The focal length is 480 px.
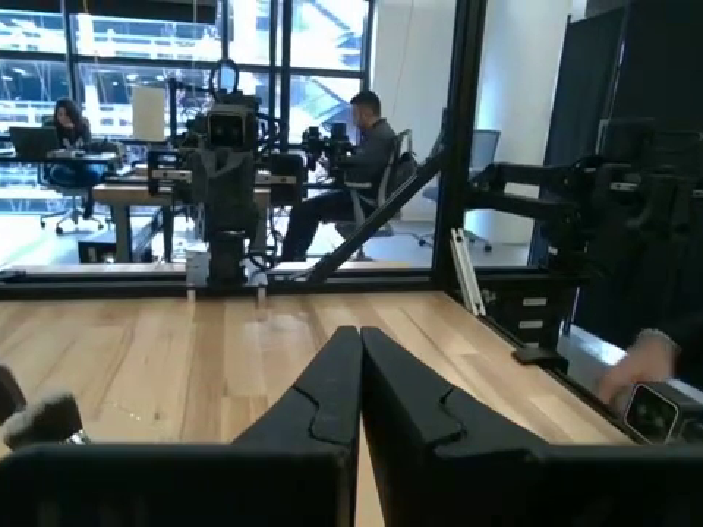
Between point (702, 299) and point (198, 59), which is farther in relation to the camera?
point (198, 59)

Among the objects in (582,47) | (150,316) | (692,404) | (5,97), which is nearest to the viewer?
(692,404)

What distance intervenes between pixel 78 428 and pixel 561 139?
3165 mm

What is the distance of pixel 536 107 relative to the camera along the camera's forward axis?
373.7cm

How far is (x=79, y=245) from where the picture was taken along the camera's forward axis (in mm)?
2330

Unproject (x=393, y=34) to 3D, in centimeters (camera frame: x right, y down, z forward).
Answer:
(33.5, -187.5, 391.6)

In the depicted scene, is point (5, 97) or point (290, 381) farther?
point (5, 97)

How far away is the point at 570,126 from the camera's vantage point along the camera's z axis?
2.87m

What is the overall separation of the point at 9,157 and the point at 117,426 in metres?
3.77

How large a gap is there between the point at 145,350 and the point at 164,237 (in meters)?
2.24

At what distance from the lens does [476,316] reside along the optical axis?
724 millimetres

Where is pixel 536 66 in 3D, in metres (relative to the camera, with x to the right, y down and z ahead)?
(1.397, -1.494, 3.697)

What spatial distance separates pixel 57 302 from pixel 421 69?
3830mm

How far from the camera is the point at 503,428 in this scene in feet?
0.21

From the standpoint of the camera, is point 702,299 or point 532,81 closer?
point 702,299

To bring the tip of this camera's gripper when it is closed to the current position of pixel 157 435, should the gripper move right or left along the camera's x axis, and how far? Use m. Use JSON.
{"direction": "left", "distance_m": 0.172}

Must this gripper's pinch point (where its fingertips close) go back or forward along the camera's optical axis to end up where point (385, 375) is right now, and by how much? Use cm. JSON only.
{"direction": "back", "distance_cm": 2.9}

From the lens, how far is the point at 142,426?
0.41m

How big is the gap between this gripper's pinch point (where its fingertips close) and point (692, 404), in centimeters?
42.4

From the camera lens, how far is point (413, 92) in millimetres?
3990

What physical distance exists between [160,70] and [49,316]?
380.2cm

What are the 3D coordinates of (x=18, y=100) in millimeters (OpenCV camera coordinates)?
(-2723, -1337, 3671)

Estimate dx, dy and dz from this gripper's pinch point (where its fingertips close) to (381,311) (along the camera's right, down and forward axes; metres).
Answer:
(0.041, 0.052, 0.609)

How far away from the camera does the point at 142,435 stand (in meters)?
0.40

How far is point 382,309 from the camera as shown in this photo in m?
0.73

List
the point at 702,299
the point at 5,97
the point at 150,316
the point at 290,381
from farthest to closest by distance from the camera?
the point at 5,97 > the point at 702,299 > the point at 150,316 > the point at 290,381

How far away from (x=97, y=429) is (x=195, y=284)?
341 mm
